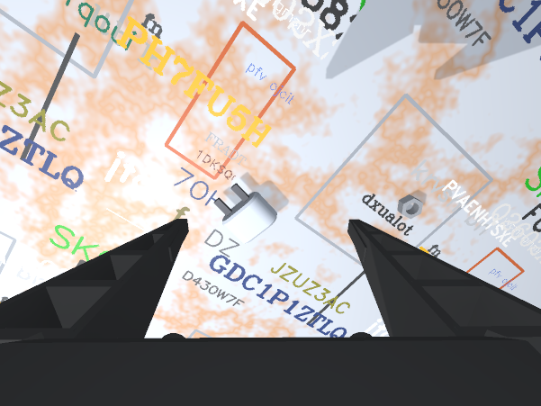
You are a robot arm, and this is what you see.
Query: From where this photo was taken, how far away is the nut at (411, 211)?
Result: In this image, the depth of the nut at (411, 211) is roughly 10.5 inches.
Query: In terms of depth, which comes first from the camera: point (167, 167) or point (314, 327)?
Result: Between point (167, 167) and point (314, 327), the one closer to the camera is point (167, 167).
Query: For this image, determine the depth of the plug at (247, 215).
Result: The plug at (247, 215) has a depth from the camera of 9.6 inches.
